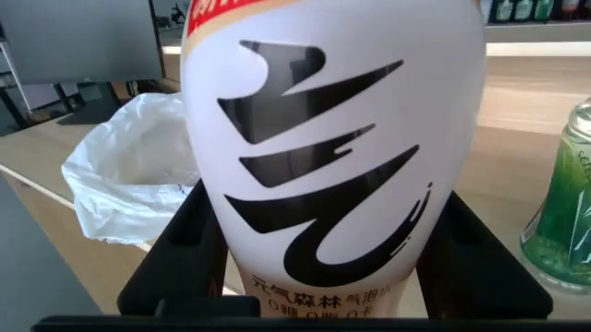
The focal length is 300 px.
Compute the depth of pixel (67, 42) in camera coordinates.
Roughly 0.927 m.

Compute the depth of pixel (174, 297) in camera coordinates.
Roughly 0.065 m.

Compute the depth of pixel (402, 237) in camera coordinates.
Roughly 0.074 m.

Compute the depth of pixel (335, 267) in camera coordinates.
Roughly 0.075 m.

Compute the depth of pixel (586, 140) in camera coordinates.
Roughly 0.230 m.

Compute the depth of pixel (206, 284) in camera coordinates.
Roughly 0.071 m.

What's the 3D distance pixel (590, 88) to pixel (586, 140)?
Roughly 0.345 m.

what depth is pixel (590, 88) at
Pixel (590, 88) sits about 0.464 m away.

